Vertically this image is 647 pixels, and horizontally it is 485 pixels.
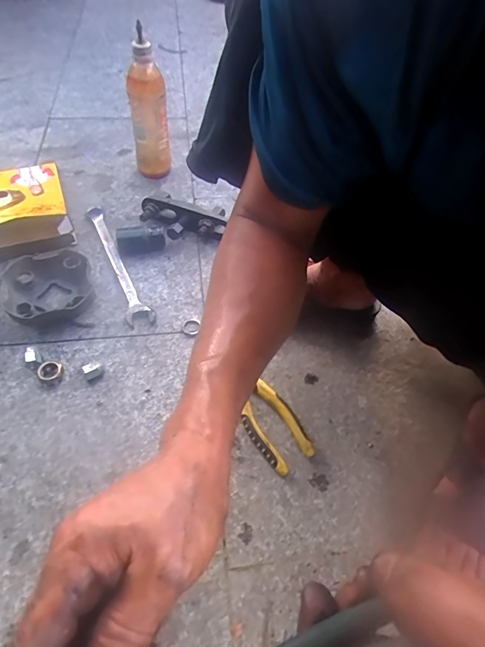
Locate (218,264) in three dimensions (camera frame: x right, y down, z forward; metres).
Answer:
(-0.019, -0.047, 0.319)

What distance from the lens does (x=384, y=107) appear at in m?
0.213

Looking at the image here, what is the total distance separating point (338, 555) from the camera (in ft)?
1.390

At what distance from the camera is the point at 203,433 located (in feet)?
0.748

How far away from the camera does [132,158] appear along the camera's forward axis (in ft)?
2.613

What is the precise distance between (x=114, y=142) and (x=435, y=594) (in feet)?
2.911

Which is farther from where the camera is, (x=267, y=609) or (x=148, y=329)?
(x=148, y=329)

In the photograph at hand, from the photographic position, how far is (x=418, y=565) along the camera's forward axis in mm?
157

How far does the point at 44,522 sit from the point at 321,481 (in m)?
0.305

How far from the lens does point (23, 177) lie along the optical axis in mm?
677

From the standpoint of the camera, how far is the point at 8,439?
18.62 inches

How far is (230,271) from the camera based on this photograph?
12.13 inches

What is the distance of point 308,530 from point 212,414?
0.280m

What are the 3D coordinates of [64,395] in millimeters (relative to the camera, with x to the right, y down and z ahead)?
(-225, 91, 508)

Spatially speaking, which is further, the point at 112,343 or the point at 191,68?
the point at 191,68

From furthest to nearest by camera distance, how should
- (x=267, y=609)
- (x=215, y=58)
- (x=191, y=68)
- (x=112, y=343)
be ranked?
1. (x=215, y=58)
2. (x=191, y=68)
3. (x=112, y=343)
4. (x=267, y=609)

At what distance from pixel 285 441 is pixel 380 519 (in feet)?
0.431

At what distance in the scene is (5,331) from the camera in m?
0.556

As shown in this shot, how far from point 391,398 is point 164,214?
465 millimetres

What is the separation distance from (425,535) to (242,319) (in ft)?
1.055

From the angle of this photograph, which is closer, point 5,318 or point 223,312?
point 223,312

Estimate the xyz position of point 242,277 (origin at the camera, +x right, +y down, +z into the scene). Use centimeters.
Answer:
(0.0, -3.5, 30.1)

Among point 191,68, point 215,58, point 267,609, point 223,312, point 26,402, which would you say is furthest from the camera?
point 215,58
